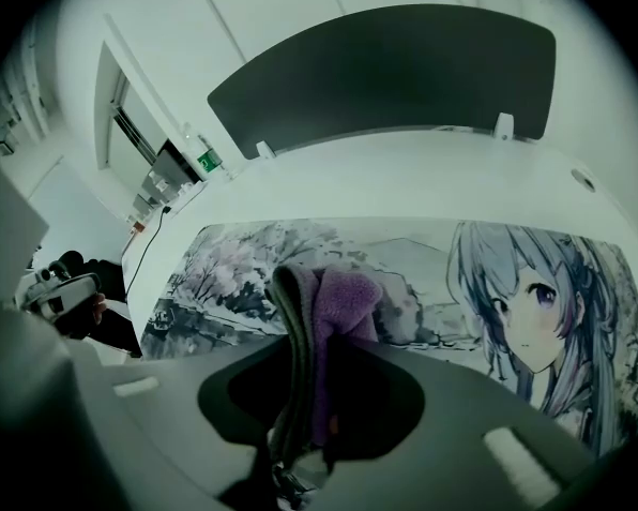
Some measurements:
Operator: Roughly how far is the surface at <321, 109> from the surface at <270, 144> in the actual scene?
Robot: The Euclidean distance from the surface at <321, 109> to the surface at <270, 144> measures 18.1 centimetres.
Operator: Which one is closer to the lens, the surface at <307, 196> or the surface at <270, 144>, in this image?
Robot: Looking at the surface at <307, 196> and the surface at <270, 144>, the camera sits closer to the surface at <307, 196>.
Operator: I want to know how far the surface at <286, 255> is from the camera.
Robot: The z-distance from the camera to the surface at <286, 255> is 18.6 centimetres.
Operator: What's the depth of the surface at <229, 312> in this frame?
Robot: The distance between the lens and the surface at <229, 312> is 16.7 centimetres.
